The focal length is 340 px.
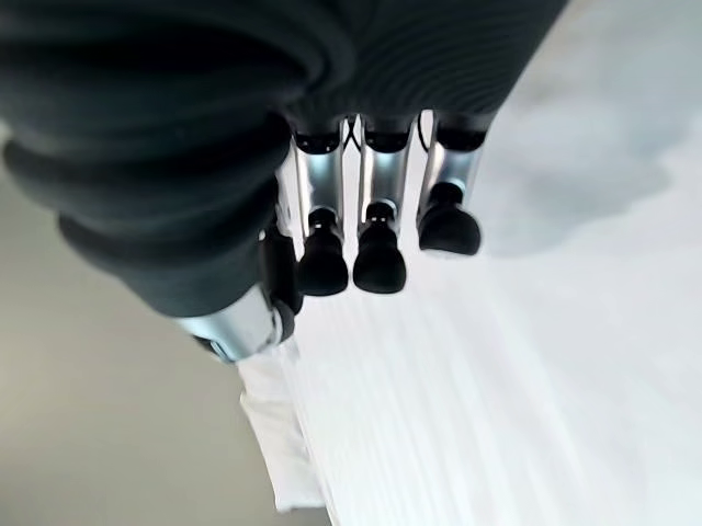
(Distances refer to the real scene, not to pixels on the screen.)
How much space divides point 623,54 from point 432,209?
0.120 m

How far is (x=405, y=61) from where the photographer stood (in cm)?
6.2

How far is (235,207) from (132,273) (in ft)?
0.078

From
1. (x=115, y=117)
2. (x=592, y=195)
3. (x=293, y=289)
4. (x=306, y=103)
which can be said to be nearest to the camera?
(x=115, y=117)

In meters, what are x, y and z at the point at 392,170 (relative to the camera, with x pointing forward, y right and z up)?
(0.131, 0.022, 0.041)

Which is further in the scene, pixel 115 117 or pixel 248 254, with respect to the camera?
pixel 248 254

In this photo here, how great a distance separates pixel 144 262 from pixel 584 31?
0.679ft

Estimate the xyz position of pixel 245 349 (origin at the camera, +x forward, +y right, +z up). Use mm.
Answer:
(96, -25, -19)

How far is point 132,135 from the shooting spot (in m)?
0.048

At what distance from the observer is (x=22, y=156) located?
2.01 inches

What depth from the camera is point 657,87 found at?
0.141 meters

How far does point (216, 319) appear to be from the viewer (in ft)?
0.274

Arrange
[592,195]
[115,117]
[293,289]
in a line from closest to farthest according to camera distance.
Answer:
1. [115,117]
2. [293,289]
3. [592,195]

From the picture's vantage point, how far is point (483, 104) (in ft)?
0.256

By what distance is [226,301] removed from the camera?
3.19 inches

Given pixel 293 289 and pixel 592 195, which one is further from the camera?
pixel 592 195

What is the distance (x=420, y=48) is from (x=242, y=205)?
0.041m

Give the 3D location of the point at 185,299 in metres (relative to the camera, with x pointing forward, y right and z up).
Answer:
(0.076, -0.032, -0.004)

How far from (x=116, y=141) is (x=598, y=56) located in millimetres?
200

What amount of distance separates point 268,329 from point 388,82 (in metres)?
0.069

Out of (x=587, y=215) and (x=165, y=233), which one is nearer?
(x=165, y=233)

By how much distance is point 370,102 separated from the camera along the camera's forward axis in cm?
7.1

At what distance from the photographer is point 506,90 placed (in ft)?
0.243
